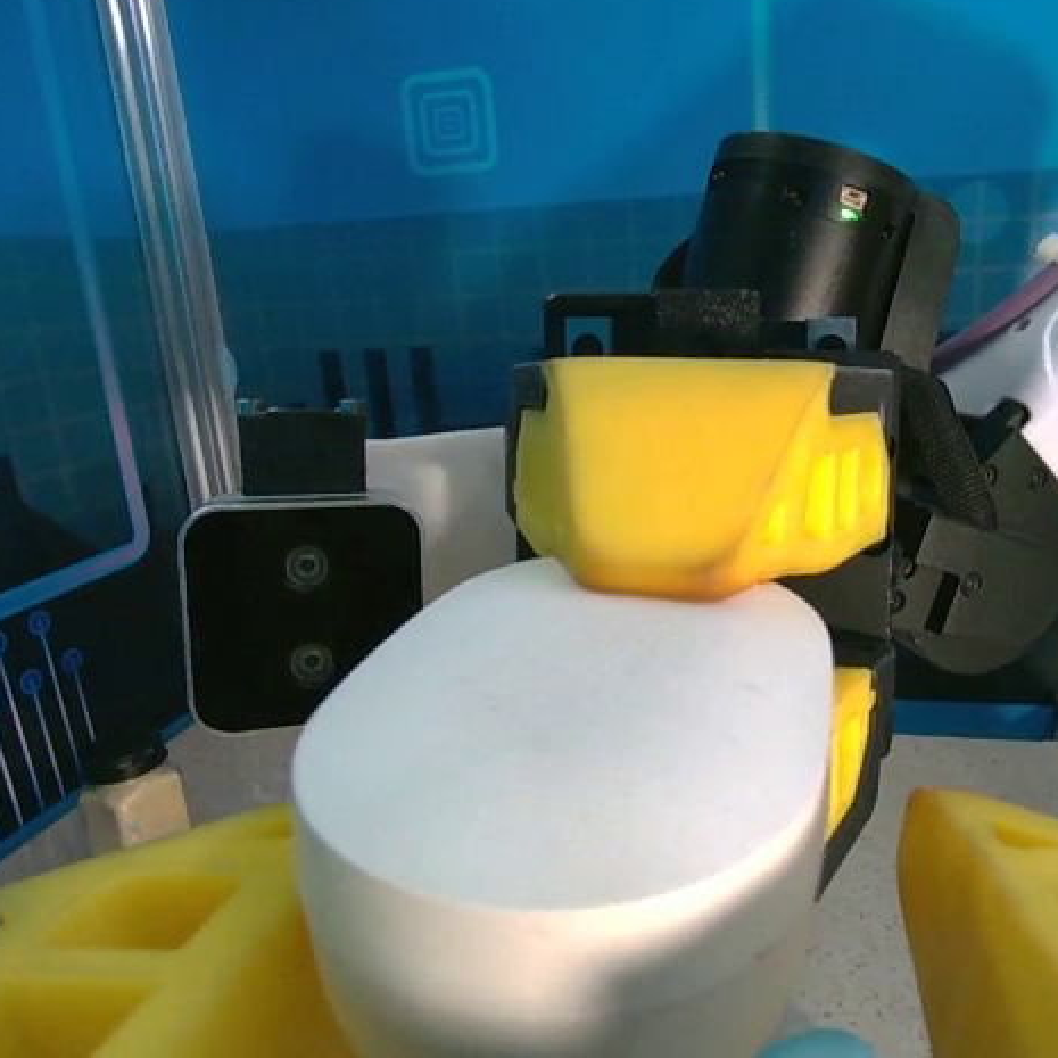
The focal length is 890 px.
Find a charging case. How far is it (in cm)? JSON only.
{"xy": [563, 786], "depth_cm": 6.2}
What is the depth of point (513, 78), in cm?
67.8
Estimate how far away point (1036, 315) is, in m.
0.274
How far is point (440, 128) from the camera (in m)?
0.699
